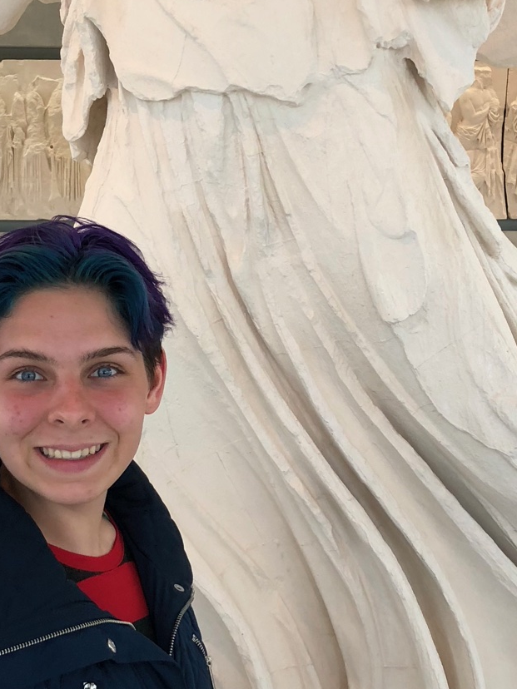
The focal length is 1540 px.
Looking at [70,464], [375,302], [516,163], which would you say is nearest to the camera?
[70,464]

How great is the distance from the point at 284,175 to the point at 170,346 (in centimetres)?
35

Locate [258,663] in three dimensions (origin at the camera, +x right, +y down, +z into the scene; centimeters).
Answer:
(0, 54, 261)

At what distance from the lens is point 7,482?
1.58 meters

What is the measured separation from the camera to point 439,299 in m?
2.58

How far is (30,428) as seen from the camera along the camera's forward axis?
4.93 ft

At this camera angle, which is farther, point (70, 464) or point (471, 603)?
point (471, 603)

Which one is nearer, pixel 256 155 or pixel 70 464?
pixel 70 464

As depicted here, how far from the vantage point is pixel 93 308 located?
1517 mm

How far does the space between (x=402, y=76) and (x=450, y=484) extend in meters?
0.72

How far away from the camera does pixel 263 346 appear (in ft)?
8.72

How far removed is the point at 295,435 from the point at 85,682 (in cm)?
120

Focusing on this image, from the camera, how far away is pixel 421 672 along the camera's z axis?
104 inches

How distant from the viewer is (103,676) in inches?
57.8

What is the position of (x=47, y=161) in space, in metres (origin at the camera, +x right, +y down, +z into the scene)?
(-1.18, -1.03, 8.61)

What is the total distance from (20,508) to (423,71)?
1424mm

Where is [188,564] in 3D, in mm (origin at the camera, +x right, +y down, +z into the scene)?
(-73, 231, 1622)

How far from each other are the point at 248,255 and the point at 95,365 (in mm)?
1128

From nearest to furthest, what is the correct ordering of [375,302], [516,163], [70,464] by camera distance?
[70,464]
[375,302]
[516,163]

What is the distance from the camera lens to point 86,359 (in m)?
1.51

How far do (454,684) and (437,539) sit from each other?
0.26 meters

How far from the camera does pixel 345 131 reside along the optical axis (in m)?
2.61

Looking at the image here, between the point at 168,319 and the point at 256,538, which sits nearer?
the point at 168,319
